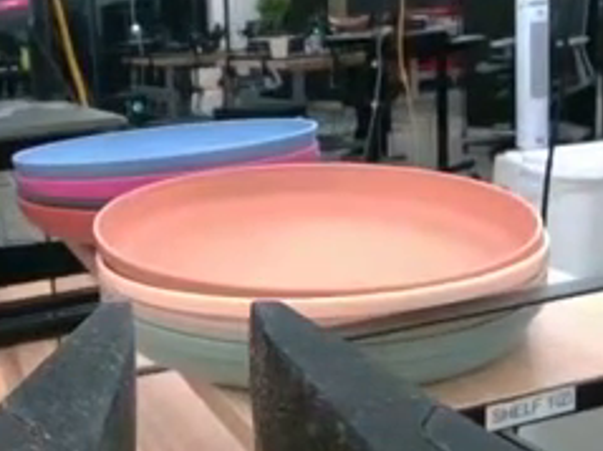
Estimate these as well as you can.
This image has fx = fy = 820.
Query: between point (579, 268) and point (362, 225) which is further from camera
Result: point (579, 268)
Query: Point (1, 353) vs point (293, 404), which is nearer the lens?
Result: point (293, 404)
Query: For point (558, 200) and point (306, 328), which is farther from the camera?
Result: point (558, 200)
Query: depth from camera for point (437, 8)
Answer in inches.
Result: 171.2in
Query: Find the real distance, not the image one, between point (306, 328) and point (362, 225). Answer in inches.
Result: 12.5in
